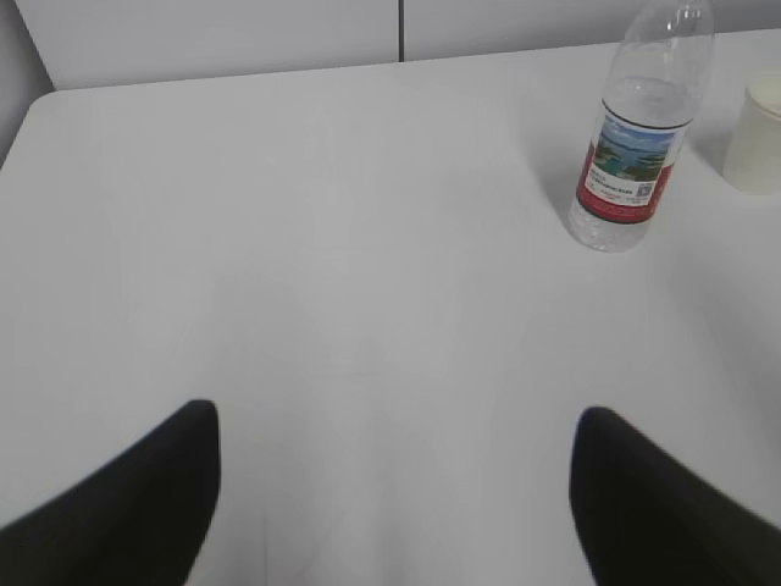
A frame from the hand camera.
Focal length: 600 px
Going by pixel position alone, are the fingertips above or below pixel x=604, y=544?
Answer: above
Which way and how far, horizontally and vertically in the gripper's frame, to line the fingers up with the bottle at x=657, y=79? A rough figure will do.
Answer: 16 centimetres right, 5 centimetres up
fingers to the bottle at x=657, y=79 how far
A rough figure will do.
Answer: 35 centimetres
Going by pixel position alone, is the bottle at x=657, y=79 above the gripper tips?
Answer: yes
